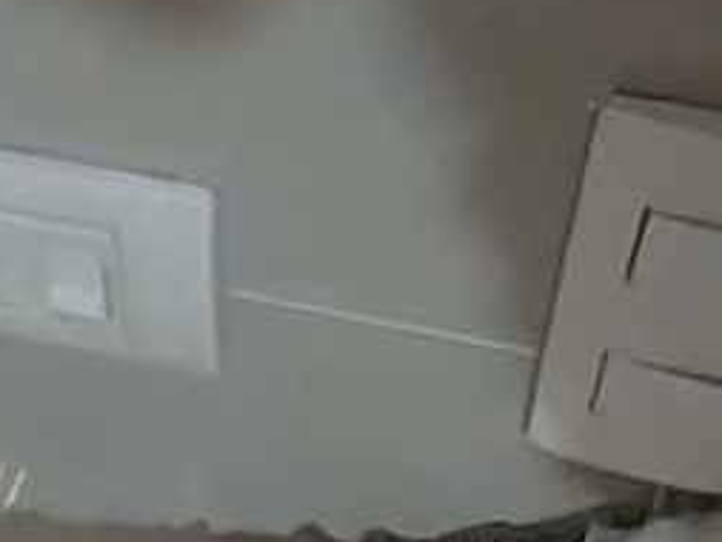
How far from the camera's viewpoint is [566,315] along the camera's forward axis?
342 millimetres

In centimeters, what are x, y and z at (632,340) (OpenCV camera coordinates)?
(5.8, 1.5, 34.3)

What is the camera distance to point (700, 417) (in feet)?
1.170

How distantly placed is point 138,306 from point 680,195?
0.138 metres

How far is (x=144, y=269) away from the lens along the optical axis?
0.370 meters

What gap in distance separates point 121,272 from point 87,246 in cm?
1.1

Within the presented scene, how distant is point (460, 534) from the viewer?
440mm

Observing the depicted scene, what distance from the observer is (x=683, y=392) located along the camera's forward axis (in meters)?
0.351

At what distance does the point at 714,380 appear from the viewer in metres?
0.346

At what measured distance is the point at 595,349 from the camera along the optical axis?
0.348 meters

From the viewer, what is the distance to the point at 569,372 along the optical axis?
357 millimetres

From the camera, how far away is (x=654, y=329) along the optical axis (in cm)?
33.8

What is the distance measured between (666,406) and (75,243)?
139 millimetres

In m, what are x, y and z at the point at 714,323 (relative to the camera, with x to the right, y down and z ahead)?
(0.073, 0.011, 0.333)

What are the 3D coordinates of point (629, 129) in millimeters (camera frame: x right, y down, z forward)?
(51, -27, 304)

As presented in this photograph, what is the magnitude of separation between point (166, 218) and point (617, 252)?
0.101m

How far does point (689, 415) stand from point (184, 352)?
0.123 m
